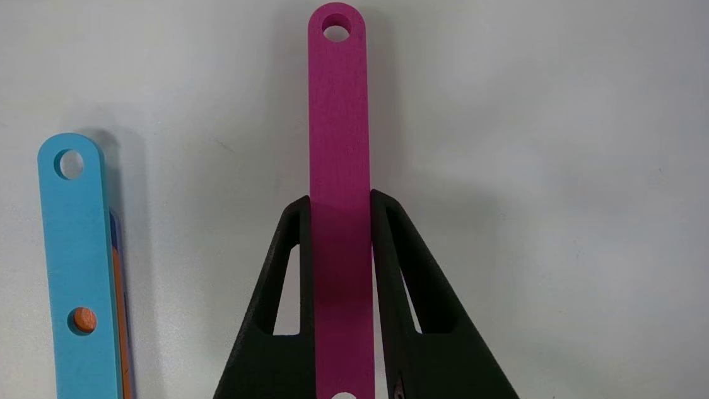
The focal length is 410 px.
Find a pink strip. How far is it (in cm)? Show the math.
Position in the image: (338, 119)
Edges: (310, 205), (370, 203)
Size in the image = √((370 - 310)² + (205 - 203)²) = 60 px
True size ≈ 1.8 cm
Distance from the camera = focal length × true size / size in the image = 410 × 1.8 / 60 = 12.3 cm
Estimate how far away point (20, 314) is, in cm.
14.2
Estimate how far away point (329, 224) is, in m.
0.122
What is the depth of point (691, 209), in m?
0.138
